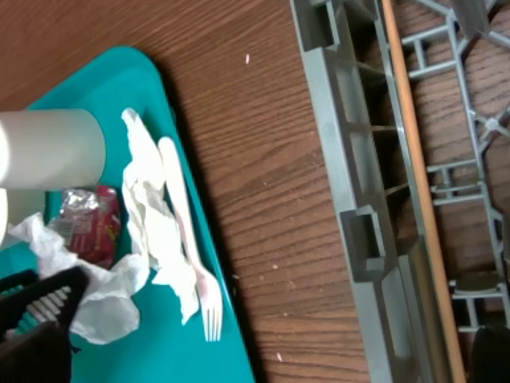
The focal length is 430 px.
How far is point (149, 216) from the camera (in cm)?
32.6
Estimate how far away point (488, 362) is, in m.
0.089
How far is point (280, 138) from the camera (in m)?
0.295
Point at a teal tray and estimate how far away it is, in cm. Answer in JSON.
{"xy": [160, 381], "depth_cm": 37.2}
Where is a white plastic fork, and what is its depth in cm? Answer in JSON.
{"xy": [208, 288], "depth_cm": 32.2}
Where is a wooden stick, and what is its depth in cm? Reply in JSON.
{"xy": [399, 65], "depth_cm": 24.0}
